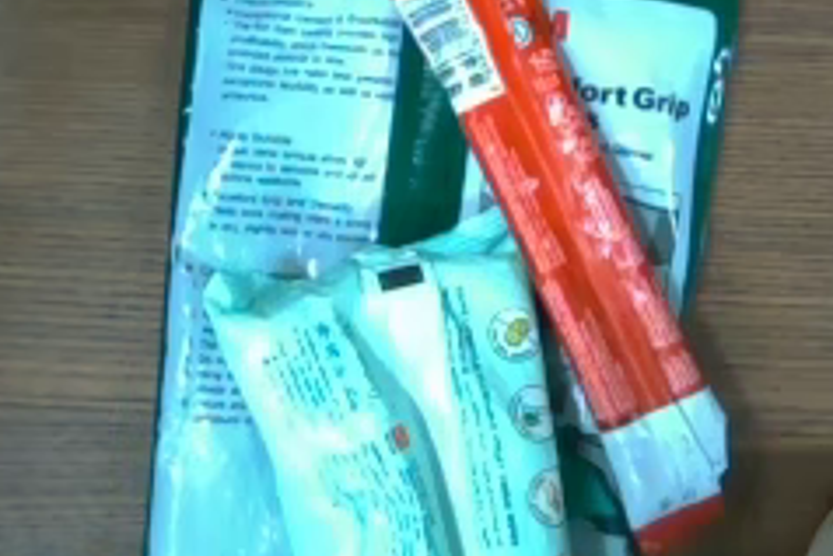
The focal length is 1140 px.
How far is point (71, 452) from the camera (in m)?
0.29
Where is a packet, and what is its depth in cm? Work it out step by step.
Position in the image: (379, 351)
Edges: (283, 518), (554, 459)
Apparent span = sqrt((554 - 283)^2 + (518 - 459)^2) = 277 px
True span ≈ 6.2 cm
Depth = focal length * true span / apparent span = 1140 * 6.2 / 277 = 25.5 cm
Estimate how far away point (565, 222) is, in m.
0.27
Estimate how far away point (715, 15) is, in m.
0.29
